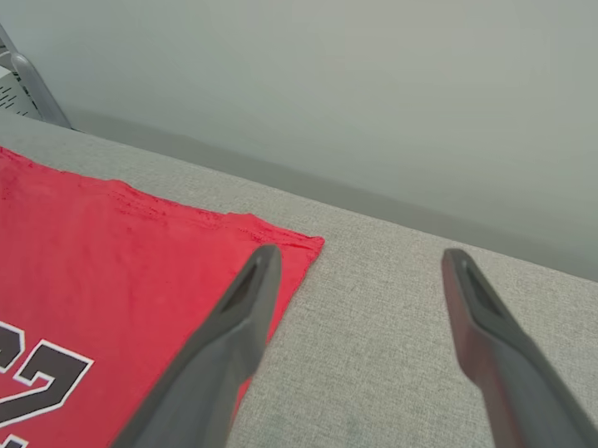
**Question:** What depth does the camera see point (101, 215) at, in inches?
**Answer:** 14.9 inches.

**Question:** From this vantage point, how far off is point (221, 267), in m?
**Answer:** 0.343 meters.

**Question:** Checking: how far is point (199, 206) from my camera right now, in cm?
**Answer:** 39.1 centimeters.

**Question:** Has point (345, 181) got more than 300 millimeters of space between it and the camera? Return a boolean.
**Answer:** True

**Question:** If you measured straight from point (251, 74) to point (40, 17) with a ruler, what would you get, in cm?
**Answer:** 37.3 centimeters.

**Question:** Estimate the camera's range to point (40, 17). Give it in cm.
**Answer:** 64.8 centimeters.

